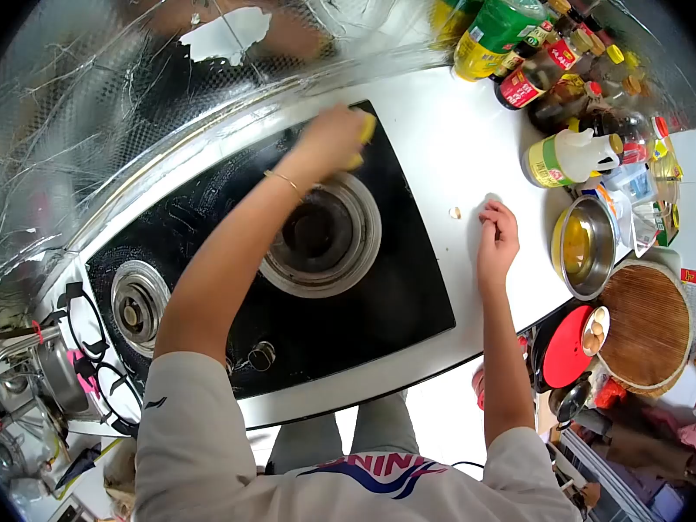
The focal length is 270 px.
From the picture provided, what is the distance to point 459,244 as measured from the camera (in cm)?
41.9

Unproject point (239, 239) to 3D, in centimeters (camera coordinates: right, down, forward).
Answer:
(-10.0, -2.1, 23.3)

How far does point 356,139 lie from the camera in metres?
0.349

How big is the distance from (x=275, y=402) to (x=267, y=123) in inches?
19.81

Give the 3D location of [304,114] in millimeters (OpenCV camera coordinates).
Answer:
(-73, -251, 405)

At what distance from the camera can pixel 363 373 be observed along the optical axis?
17.07 inches

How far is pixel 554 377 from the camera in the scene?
0.627 m

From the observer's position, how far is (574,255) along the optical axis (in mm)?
409

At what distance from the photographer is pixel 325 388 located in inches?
17.10

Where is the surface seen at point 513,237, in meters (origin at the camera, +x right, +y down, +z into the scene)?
(0.261, -0.039, 0.363)

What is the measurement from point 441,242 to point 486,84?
34.3 centimetres

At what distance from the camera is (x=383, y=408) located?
26.28 inches

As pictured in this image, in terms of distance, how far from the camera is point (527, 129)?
0.400 meters

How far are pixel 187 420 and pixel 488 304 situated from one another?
1.354 ft

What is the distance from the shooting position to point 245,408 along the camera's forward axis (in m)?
0.432

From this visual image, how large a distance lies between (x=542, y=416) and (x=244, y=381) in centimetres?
192.0

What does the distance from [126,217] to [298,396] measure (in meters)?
0.525
